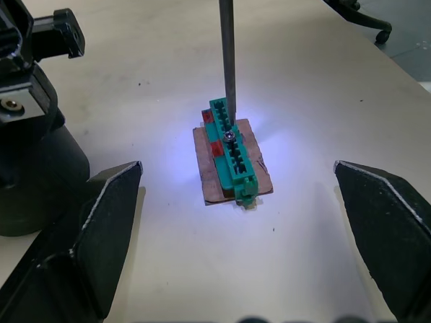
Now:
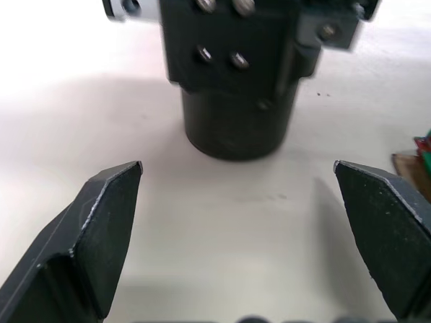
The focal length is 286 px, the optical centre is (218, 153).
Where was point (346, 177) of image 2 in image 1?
on the gripper
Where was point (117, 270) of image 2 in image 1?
on the gripper
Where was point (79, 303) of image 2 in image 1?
on the gripper
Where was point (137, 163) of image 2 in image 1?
on the gripper
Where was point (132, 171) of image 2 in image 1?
on the gripper
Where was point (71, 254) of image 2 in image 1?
on the gripper
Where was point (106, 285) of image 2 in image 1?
on the gripper
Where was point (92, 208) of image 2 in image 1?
on the gripper
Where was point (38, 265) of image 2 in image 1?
on the gripper
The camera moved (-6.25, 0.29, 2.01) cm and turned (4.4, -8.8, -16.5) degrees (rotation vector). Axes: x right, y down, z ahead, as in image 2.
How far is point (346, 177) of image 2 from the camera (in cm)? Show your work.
Same point in image 1: it moves with the camera, so can't triangulate
Depth ≈ 9.1 cm
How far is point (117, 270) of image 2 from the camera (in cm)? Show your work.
Same point in image 1: it moves with the camera, so can't triangulate
Depth ≈ 7.1 cm
